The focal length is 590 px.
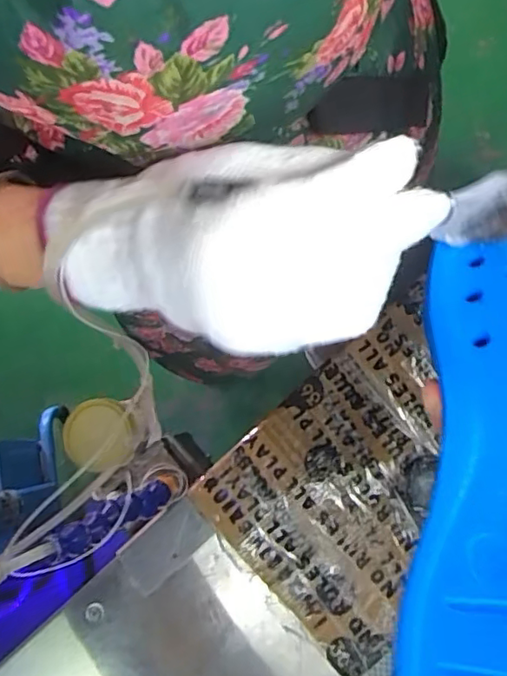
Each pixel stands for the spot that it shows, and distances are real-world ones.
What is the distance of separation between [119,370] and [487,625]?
1.355 metres

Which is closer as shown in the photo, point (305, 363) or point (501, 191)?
point (501, 191)

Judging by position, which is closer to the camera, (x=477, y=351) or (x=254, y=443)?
(x=477, y=351)

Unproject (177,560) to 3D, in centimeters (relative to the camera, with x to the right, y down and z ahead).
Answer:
(-7.1, 20.7, 57.0)

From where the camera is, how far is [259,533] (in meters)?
0.559

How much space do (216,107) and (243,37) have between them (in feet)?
0.125

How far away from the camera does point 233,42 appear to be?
0.616 ft

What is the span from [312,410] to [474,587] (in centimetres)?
35.3

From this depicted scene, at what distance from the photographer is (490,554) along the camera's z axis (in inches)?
8.63

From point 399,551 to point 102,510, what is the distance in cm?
26.2

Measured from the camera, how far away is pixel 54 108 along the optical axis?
0.714ft

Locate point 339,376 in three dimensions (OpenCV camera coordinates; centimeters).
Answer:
(8.1, 3.6, 56.8)

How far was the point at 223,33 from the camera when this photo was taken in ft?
0.597

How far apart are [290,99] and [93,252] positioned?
0.109 metres

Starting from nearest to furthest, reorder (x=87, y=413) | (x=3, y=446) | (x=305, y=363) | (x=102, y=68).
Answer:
1. (x=102, y=68)
2. (x=87, y=413)
3. (x=3, y=446)
4. (x=305, y=363)

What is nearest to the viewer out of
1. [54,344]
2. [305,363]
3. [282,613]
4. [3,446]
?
[282,613]

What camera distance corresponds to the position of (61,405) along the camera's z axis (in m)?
1.390

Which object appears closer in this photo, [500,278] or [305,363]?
[500,278]

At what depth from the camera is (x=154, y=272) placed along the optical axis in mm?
226

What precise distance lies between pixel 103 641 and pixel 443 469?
1.516 feet

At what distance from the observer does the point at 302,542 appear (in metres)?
0.555

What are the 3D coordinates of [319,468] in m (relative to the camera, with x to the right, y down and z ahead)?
(0.061, 0.120, 0.560)

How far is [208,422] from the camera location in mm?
1272
